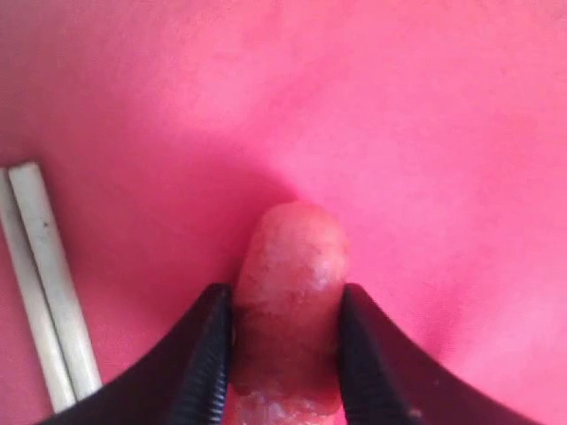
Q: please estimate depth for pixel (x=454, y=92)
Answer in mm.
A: about 115 millimeters
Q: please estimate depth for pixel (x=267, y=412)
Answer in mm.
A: about 63 millimeters
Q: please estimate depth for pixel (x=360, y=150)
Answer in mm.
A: about 118 millimeters
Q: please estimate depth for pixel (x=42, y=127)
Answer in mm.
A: about 113 millimeters
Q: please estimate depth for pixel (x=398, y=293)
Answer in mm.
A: about 127 millimeters
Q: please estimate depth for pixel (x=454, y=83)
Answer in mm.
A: about 114 millimeters
